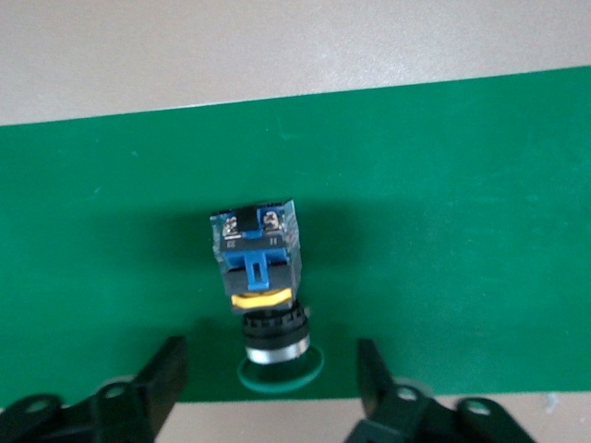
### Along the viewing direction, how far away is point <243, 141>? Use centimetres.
16 cm.

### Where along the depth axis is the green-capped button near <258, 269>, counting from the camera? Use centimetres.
14 cm.

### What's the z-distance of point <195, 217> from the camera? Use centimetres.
17 cm.

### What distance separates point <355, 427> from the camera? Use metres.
0.09 m.

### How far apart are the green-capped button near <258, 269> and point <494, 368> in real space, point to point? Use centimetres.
12 cm.

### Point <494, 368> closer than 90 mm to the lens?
Nope.

